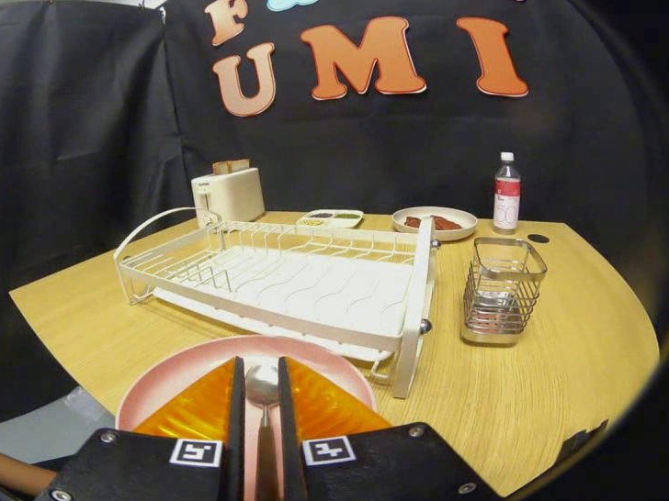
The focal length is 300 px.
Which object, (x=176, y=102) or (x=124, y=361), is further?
(x=176, y=102)

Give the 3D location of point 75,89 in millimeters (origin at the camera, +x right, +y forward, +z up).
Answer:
(-882, 626, 687)

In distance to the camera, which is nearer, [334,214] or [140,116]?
[334,214]

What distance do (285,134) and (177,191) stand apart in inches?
20.66

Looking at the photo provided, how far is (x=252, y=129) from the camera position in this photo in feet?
3.131

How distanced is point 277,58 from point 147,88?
0.575 meters

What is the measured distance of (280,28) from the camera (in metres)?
0.742

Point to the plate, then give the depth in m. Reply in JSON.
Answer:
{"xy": [173, 383], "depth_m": 0.199}

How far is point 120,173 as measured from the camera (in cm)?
87.5

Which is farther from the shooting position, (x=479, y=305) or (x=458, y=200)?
(x=458, y=200)

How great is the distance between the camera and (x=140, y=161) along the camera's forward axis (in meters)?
0.933

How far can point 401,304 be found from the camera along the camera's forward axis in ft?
1.133

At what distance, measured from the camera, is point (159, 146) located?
98.7 cm

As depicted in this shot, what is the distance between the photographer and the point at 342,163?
87.8 cm

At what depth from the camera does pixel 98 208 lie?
0.829m

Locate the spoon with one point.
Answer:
(264, 419)

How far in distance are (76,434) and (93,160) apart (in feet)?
4.297

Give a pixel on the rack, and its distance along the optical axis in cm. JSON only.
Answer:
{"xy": [294, 282], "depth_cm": 42.3}

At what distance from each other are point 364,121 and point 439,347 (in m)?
0.741

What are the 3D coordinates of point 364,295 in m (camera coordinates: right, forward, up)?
(0.039, 0.374, -0.065)
